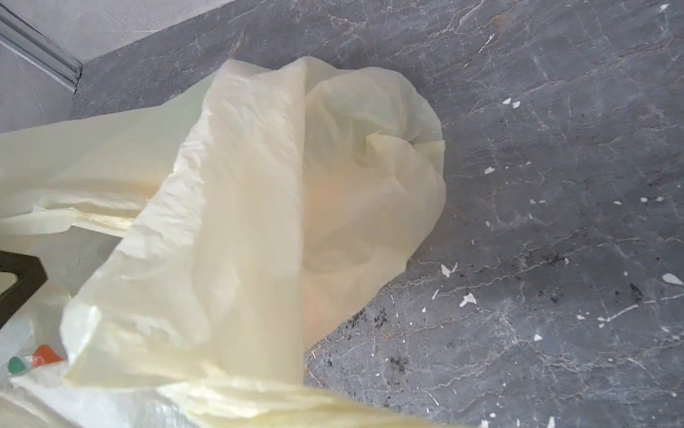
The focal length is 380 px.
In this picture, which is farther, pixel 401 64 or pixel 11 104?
pixel 11 104

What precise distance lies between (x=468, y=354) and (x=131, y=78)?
1.842ft

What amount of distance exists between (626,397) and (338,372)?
0.584 feet

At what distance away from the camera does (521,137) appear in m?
0.28

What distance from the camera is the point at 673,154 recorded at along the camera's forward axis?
9.11 inches

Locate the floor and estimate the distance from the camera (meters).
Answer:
[654, 256], 0.217 meters

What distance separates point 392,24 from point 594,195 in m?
0.23

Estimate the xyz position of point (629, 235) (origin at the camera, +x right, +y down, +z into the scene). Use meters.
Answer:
(0.175, 0.013, 0.226)

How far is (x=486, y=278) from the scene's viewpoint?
25.3cm

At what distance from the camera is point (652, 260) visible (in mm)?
217

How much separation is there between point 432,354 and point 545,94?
19.4 cm

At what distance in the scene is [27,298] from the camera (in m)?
0.21

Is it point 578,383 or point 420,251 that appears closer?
point 578,383

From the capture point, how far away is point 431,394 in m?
0.24

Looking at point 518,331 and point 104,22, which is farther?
point 104,22

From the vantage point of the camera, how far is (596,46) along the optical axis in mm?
277

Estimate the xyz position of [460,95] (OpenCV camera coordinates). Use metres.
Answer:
(0.096, -0.088, 0.312)

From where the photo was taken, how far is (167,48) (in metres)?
0.54
